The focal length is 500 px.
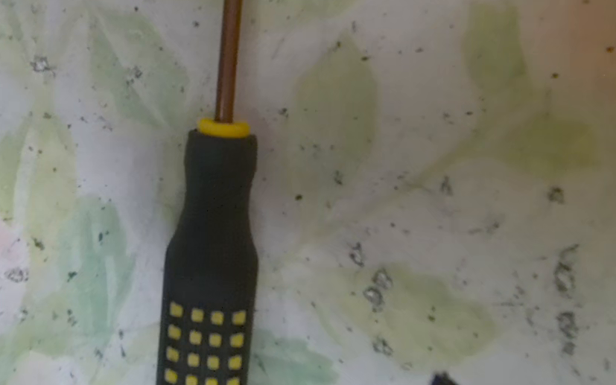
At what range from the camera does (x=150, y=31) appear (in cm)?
12.9

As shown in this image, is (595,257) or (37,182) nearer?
(37,182)

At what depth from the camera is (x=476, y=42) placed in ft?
0.471

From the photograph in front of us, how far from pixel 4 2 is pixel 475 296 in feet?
0.518

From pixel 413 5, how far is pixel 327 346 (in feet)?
0.320

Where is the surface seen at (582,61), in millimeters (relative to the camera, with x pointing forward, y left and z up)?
(149, -69, 34)

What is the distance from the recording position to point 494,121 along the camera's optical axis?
151 mm

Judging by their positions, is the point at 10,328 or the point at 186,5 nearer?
the point at 186,5

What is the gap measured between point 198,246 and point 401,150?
0.204ft

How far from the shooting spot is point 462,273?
0.542 ft

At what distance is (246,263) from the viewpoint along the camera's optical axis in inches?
5.49

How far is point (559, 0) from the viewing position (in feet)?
0.469

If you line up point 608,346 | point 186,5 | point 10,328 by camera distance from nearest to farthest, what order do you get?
point 186,5, point 10,328, point 608,346

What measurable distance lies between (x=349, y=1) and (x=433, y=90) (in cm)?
3.2

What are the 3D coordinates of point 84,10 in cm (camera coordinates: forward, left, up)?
(12.5, 6.2, 4.7)

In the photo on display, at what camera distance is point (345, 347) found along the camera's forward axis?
16.9 cm

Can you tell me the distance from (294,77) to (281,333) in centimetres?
7.4

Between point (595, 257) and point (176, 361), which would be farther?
point (595, 257)

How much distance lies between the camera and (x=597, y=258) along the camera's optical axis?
0.168 m

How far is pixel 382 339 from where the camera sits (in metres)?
0.169

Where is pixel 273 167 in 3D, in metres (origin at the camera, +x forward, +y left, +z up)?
(0.147, 0.011, 0.007)

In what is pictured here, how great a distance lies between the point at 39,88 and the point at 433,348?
13.8 centimetres

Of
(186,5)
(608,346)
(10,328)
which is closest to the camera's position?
(186,5)
